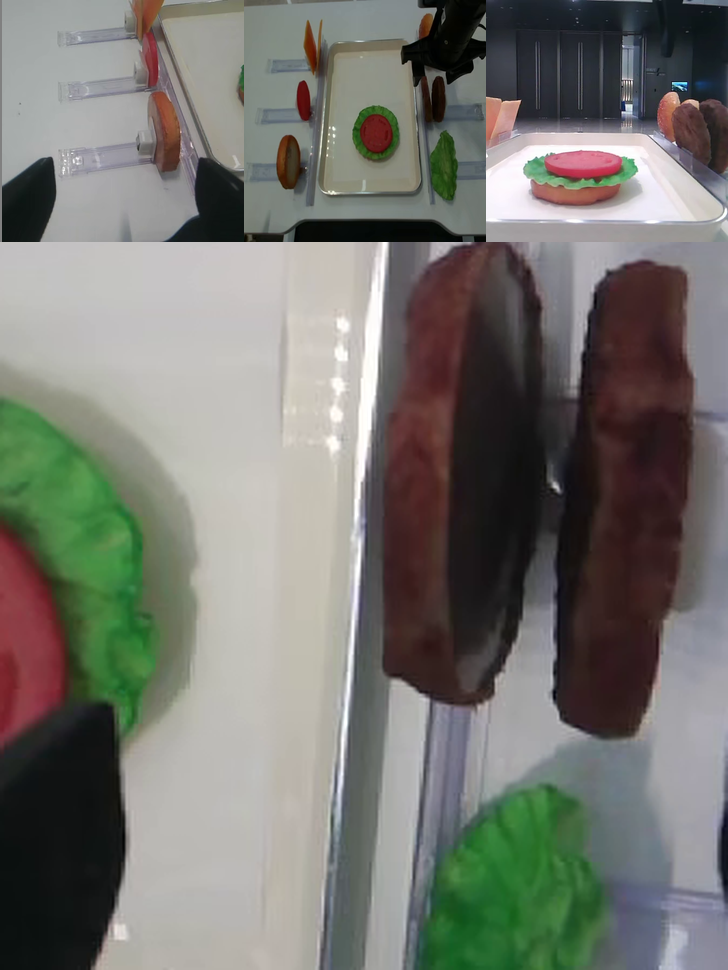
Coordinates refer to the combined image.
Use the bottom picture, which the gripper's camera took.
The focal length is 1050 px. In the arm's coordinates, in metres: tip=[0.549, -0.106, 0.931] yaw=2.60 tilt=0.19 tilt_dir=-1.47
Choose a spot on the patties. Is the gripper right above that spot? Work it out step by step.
Patties: pixel (627, 498)
Where the gripper would land: (458, 622)
Gap right in the image ≈ 0.027 m
Gap up in the image ≈ 0.023 m
Image right, in the arm's axes = (cos(yaw), sin(yaw)) = (cos(2.60), sin(2.60)) = (-0.857, 0.516)
Image up, in the arm's axes = (-sin(yaw), cos(yaw)) = (-0.516, -0.857)
Move = gap right * image right + gap up * image up = 0.027 * (-0.857, 0.516) + 0.023 * (-0.516, -0.857) = (-0.035, -0.006) m
Target = tip + move = (0.549, -0.106) + (-0.035, -0.006) = (0.514, -0.112) m
Length of the move = sqrt((-0.035)^2 + (-0.006)^2) = 0.036 m
Lined up (within 0.02 m)? 0.036 >= 0.02, so no
